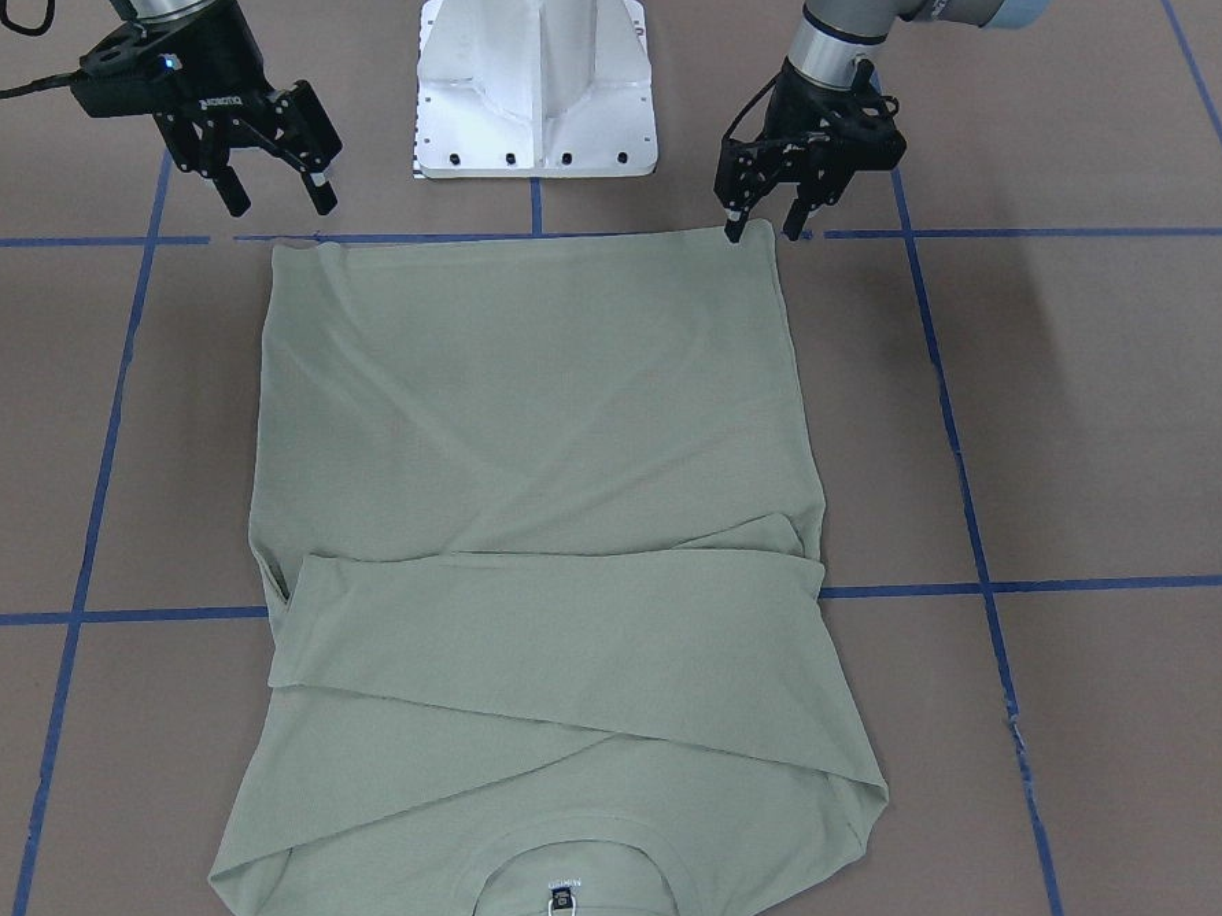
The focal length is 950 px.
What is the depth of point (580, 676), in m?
0.791
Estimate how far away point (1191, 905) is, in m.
0.752
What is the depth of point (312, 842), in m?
0.737
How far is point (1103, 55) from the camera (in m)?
1.150
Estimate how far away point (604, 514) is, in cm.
86.9
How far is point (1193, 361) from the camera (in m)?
0.971
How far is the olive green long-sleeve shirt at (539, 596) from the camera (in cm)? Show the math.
Opposite edges: (258, 596), (820, 596)
Actual span ≈ 48.4 cm
Span in the image = 820 - 258 = 562 px
Distance from the camera = focal length · actual span / span in the image = 950 · 48.4 / 562 = 81.8 cm
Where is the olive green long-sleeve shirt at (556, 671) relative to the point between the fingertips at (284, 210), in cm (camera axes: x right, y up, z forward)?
23.0, -39.0, -0.1
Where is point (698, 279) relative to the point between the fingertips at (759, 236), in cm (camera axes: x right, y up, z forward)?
-5.9, -3.9, 2.0
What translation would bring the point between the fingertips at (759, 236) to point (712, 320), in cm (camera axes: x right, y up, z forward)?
-4.8, -8.5, -0.2
